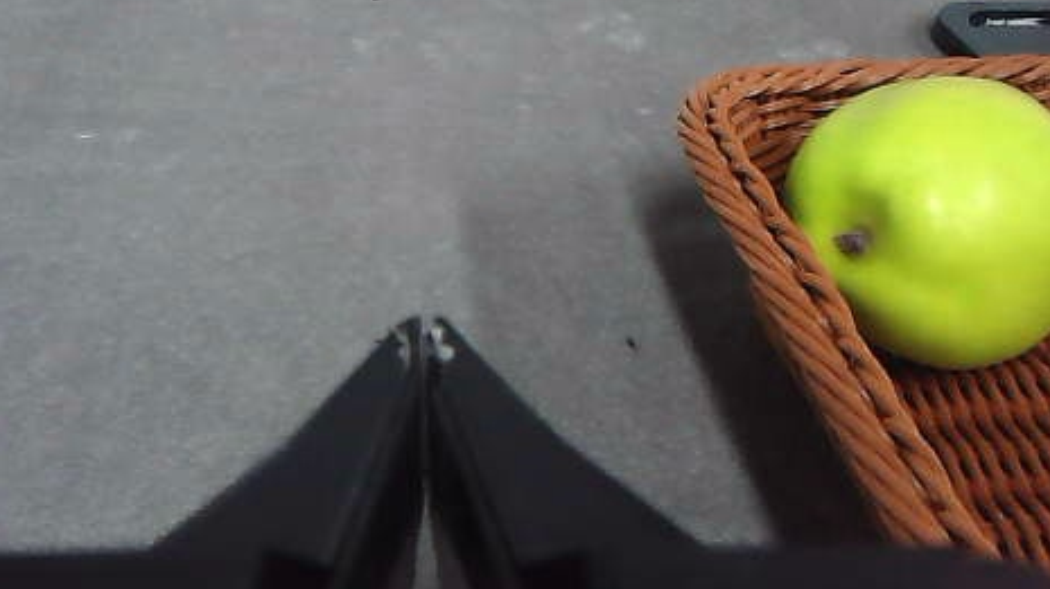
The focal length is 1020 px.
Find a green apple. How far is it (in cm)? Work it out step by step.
Position in the image: (945, 199)
Edges: (878, 88), (1034, 342)
Size in pixels = sqrt((1034 - 878)**2 + (342 - 88)**2) = 298 px
Actual size ~ 7.1 cm
Depth = focal length * actual size / size in pixels = 1020 * 7.1 / 298 = 24.3 cm
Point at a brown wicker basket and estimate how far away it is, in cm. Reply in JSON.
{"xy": [1001, 459], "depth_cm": 25.1}
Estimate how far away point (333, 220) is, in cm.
35.8
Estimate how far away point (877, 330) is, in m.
0.253
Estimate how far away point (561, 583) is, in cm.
6.2
